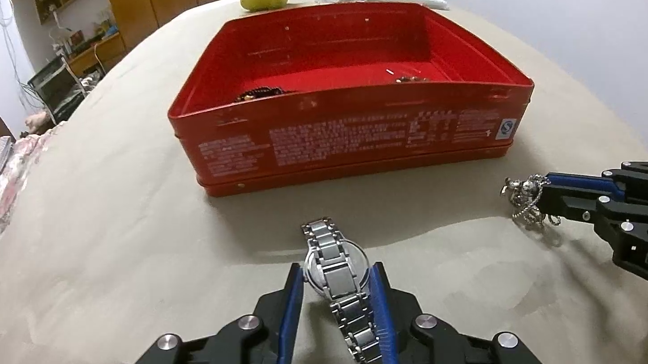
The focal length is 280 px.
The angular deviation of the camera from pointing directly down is 42 degrees.
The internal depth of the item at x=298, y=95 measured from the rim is 6.3 centimetres.
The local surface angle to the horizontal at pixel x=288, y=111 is 88 degrees.
